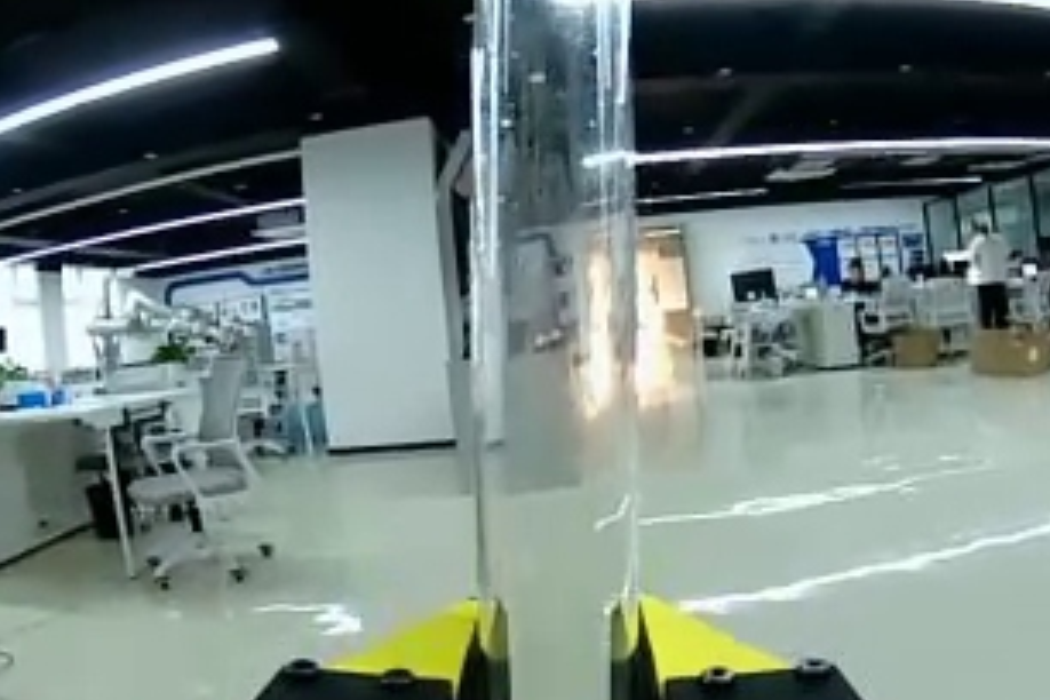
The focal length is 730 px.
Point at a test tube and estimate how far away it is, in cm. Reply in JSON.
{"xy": [557, 337], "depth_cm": 10.1}
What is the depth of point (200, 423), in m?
2.90
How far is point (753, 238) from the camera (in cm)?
541.0
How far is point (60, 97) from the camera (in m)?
3.24
